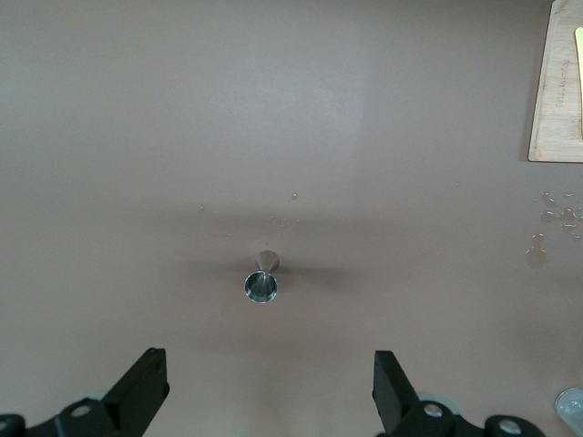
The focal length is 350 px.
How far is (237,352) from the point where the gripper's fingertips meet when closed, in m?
0.521

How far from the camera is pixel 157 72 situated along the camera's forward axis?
54.5cm

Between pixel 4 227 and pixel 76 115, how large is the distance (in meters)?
0.231

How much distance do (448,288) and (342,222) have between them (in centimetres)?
22.8

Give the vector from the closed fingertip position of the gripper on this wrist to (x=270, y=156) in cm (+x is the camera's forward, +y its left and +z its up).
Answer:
(41.0, 3.0, 17.0)

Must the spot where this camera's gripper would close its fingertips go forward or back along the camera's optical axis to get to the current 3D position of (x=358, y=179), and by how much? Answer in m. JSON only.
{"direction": "forward", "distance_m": 0.419}

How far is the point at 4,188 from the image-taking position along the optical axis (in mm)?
577

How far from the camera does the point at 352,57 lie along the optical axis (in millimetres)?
544

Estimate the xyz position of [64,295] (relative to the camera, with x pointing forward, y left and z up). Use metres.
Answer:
(0.617, 0.407, -0.129)

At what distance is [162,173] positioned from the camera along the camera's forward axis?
57.7cm

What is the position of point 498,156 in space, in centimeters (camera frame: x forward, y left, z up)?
(57.7, -33.6, 10.9)

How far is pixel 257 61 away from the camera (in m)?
0.543

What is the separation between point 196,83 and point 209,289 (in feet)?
1.122

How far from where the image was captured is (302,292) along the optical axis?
623 millimetres

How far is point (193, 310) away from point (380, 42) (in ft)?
1.779

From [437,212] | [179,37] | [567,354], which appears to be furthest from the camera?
[567,354]

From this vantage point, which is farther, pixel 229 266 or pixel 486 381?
pixel 486 381

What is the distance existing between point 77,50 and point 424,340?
0.755m

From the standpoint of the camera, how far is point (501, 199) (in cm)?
59.3

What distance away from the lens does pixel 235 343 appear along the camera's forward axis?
64.1cm

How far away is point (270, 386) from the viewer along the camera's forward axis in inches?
25.98

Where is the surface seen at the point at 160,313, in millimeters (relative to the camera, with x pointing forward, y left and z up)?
(627, 239, -163)

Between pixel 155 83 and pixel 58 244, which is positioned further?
pixel 58 244

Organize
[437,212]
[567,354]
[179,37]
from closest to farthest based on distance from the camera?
1. [179,37]
2. [437,212]
3. [567,354]

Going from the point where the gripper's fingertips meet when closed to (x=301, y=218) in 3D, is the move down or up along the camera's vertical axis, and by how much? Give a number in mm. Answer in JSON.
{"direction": "up", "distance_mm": 69}

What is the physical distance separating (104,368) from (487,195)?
0.750 metres

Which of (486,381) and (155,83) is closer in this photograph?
(155,83)
